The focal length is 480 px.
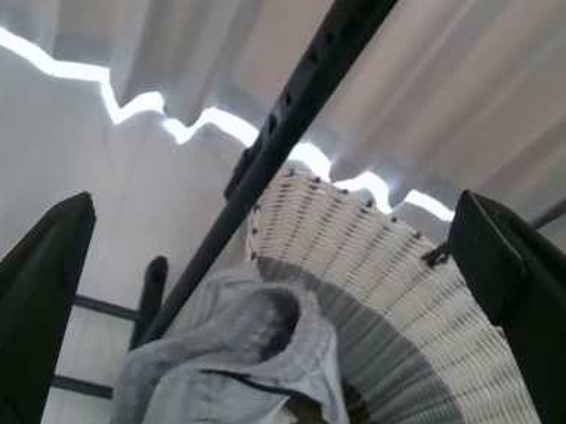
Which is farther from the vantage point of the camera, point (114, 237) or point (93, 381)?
point (114, 237)

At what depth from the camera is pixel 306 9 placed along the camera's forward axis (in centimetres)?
102.4

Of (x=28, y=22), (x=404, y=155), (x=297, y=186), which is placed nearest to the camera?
(x=297, y=186)

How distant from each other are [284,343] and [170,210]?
729mm

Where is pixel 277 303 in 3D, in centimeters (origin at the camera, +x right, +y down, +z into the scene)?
(-0.5, 6.4, 33.4)

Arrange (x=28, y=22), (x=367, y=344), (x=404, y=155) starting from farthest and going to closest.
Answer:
(x=404, y=155) > (x=28, y=22) > (x=367, y=344)

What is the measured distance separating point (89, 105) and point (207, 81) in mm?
286

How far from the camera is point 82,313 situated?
79.7cm

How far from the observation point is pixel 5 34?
106.4cm

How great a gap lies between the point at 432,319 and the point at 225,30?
704mm

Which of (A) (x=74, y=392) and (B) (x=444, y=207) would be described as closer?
(A) (x=74, y=392)

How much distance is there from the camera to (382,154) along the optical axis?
1.299 meters

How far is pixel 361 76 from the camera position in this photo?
3.772 ft

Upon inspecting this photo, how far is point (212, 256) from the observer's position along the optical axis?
0.552m

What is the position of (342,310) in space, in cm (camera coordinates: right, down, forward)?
(8.2, 14.1, 69.5)

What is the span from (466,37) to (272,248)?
2.271 ft

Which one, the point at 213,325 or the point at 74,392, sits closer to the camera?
the point at 213,325

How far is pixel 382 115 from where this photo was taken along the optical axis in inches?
47.19

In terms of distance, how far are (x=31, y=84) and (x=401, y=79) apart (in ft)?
2.769

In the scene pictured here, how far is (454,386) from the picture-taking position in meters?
0.633

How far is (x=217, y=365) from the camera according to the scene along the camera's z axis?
1.118 feet

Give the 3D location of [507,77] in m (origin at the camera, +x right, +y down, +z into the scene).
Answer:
(0.489, -0.296, 1.108)

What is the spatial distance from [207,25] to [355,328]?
68.8 cm
